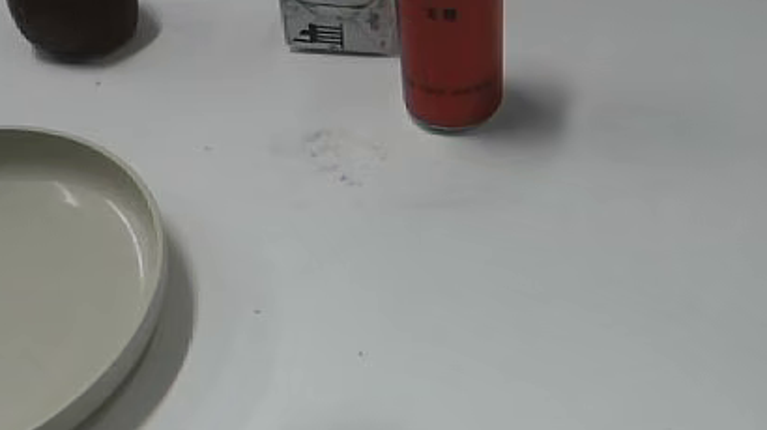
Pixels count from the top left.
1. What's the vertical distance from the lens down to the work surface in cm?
33.3 centimeters
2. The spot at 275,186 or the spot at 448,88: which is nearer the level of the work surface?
the spot at 275,186
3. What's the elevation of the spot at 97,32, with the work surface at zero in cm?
1.9 centimeters
